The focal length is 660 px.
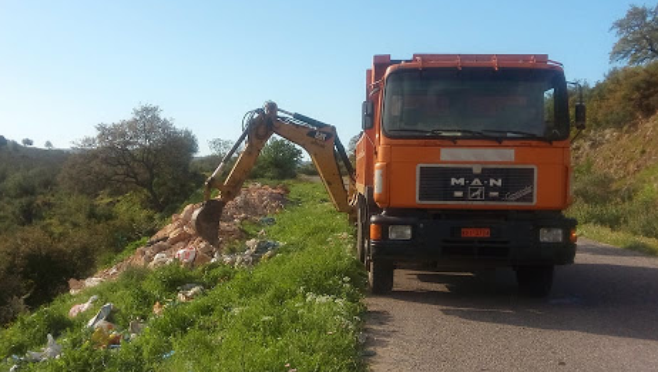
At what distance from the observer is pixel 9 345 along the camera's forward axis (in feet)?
30.9

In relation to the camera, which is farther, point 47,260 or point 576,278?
point 47,260

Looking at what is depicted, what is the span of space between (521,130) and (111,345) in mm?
5509

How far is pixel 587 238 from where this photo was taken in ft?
57.6

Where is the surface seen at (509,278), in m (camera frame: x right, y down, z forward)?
(2.87, 1.48, 10.61)

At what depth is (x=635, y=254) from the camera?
46.0 feet

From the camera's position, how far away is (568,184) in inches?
313

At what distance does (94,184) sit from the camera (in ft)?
129

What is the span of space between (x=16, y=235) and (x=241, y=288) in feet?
70.0

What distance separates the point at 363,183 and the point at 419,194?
8.04 feet

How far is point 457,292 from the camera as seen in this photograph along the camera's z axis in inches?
362

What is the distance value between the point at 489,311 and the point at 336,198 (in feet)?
16.8

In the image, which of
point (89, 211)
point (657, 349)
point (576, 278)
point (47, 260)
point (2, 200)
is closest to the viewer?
point (657, 349)

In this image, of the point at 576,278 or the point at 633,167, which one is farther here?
the point at 633,167

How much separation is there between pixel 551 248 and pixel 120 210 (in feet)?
103

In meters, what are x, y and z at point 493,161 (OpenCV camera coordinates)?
(1.92, -0.28, 7.83)

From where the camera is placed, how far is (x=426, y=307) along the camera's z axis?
8124mm

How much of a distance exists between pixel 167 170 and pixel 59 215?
290 inches

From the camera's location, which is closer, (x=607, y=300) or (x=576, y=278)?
(x=607, y=300)

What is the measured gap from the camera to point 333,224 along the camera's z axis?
1607cm

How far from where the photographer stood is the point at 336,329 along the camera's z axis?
5.93 meters

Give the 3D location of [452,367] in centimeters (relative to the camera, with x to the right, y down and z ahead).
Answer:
(105, 155, 563)

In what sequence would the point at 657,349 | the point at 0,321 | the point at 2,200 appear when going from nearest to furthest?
the point at 657,349 → the point at 0,321 → the point at 2,200
